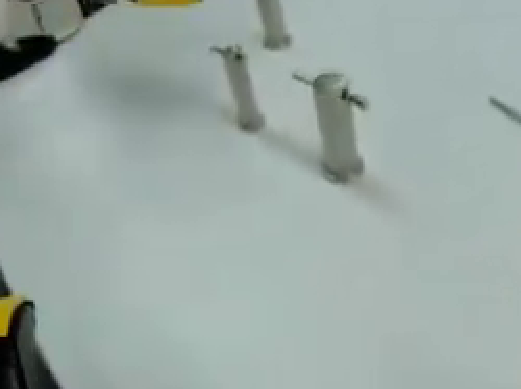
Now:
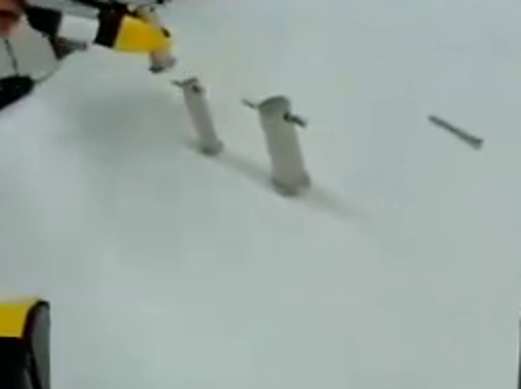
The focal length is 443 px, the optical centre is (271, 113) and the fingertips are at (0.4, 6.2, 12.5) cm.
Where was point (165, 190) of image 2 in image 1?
[198, 165]
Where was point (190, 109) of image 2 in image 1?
[231, 79]
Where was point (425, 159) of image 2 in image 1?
[483, 146]
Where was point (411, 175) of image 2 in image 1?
[470, 165]
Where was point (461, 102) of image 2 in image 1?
[514, 83]
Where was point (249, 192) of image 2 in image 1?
[290, 173]
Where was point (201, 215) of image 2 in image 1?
[233, 193]
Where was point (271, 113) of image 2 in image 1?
[326, 90]
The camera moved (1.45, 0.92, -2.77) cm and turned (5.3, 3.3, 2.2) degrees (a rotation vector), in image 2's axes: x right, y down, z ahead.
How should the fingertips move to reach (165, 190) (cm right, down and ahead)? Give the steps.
Match in image 1: (198, 165)
Lens distortion: small
With the camera's turn undone = (198, 165) rotated by (-5.3, -3.3, -2.2) degrees = (173, 211)
Shift in y = 211 - 190 = 21 px
Pixels from centre = 211 - 113 = 98 px
Depth = (focal length × move down - pixels from centre × move ahead) / shift = (443 × 0.92 - 98 × (-2.77)) / 21 = (407.56 - (-271.46)) / 21 = 679.02 / 21 = 32.3 cm
Right of the camera ≈ -8.0 cm
Down from the camera ≈ 5.8 cm
From the fingertips = (right, down, depth) - fingertips = (-8.0, 5.8, 32.3) - (0.4, 6.2, 12.5) = (-8.4, -0.4, 19.8) cm
Between the fingers? no
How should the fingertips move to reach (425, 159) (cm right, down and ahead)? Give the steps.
Match in image 1: (483, 146)
Lens distortion: too large to triangulate
Depth ≈ 28.7 cm
Right of the camera ≈ 10.5 cm
Down from the camera ≈ 3.1 cm
From the fingertips = (right, down, depth) - fingertips = (10.5, 3.1, 28.7) - (0.4, 6.2, 12.5) = (10.1, -3.1, 16.2) cm
Between the fingers? no
